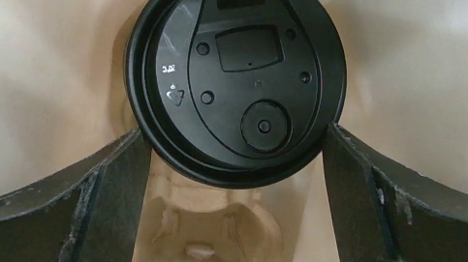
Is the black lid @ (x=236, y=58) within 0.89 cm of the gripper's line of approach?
No
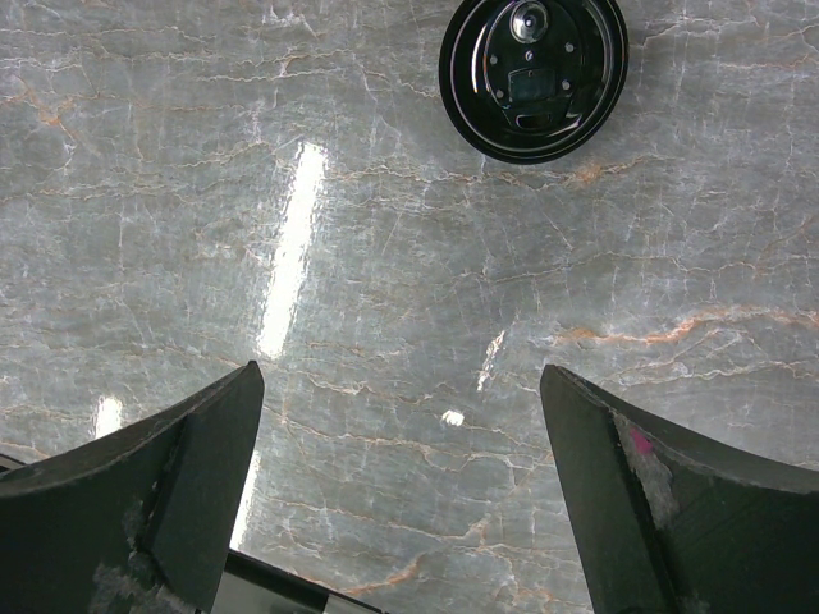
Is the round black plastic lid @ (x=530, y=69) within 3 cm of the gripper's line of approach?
No
